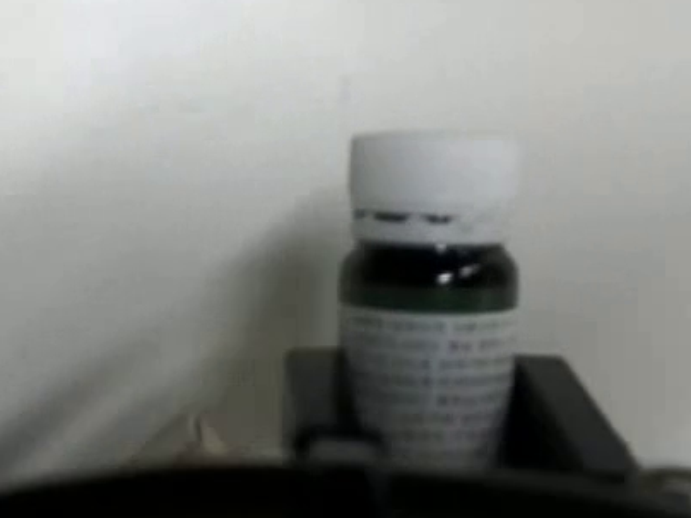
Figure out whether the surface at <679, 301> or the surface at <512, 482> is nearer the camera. The surface at <512, 482>
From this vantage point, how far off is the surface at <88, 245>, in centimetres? 23 cm
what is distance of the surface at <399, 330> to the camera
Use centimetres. 16 cm
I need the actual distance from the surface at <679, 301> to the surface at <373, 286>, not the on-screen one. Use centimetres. 11 cm
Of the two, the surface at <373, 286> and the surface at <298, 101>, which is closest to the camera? The surface at <373, 286>
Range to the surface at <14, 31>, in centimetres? 23 cm
